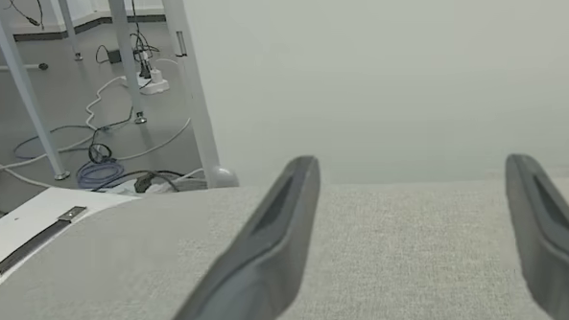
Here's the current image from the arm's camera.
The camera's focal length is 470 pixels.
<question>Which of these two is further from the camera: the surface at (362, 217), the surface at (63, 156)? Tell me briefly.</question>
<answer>The surface at (63, 156) is farther.</answer>
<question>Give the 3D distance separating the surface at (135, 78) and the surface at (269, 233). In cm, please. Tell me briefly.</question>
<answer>It comes to 167.0cm.</answer>
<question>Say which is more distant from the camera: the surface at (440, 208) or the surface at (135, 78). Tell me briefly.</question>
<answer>That's the surface at (135, 78).</answer>
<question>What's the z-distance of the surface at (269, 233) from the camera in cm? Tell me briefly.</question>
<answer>Approximately 8.4cm.</answer>
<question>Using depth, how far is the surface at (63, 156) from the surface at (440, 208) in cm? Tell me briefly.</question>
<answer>Somewhere around 135.5cm.</answer>
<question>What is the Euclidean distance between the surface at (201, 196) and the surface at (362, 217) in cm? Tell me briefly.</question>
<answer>I get 17.3cm.</answer>
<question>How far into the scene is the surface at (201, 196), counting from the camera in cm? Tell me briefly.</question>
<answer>Maybe 48.7cm.</answer>
